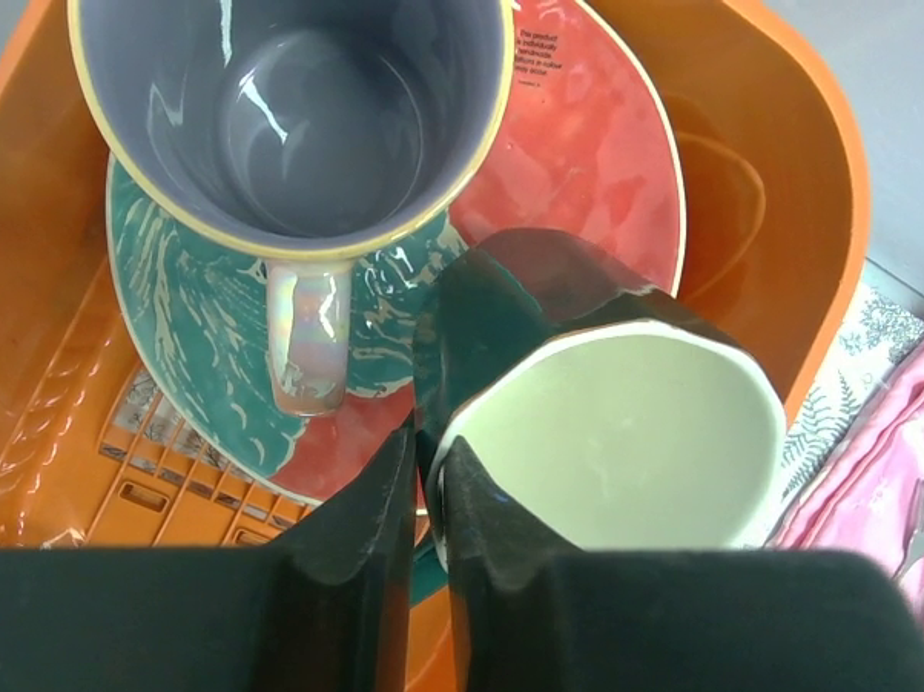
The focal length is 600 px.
Please tell me the depth of the plastic bin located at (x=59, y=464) as seen from the camera. (Unit: mm) Return JSON. -> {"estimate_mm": 303}
Along the gripper's pointing direction, how far is the fingertip plane from the mug located at (x=304, y=131) in mm? Return JSON. -> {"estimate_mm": 130}
I need to line up with the plastic bin. How far sideways in mm? Return JSON. Count right as positive. -> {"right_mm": -190}
teleop check: sideways distance from claw to the mug located at (x=304, y=131) in mm? Return JSON. Positive means right. -> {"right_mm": -48}
